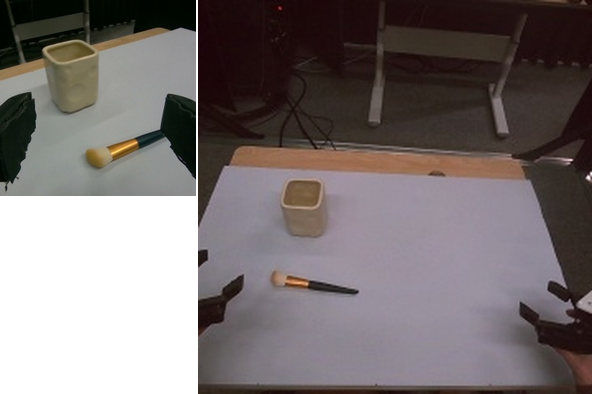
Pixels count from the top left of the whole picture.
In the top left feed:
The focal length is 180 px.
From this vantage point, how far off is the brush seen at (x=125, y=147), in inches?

10.2 inches

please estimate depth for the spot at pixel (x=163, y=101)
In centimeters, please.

36.6 centimeters

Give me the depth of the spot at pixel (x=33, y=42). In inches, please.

81.2 inches

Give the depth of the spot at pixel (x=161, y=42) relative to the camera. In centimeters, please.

60.3 centimeters

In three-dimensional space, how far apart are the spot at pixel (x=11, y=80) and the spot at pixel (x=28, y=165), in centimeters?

24.9 centimeters

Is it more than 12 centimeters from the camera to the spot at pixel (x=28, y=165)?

yes

